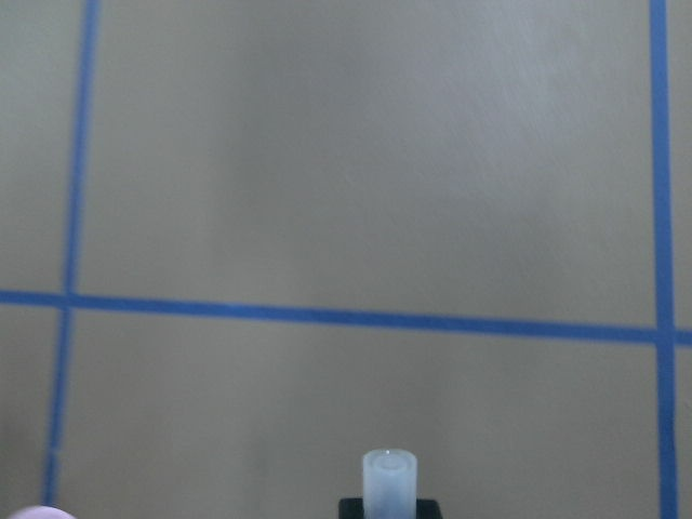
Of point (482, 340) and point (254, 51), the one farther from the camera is point (254, 51).
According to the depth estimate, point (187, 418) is 34.4 cm from the camera.
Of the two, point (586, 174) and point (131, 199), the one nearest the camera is point (586, 174).
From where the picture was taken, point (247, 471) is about 33.2 cm away.
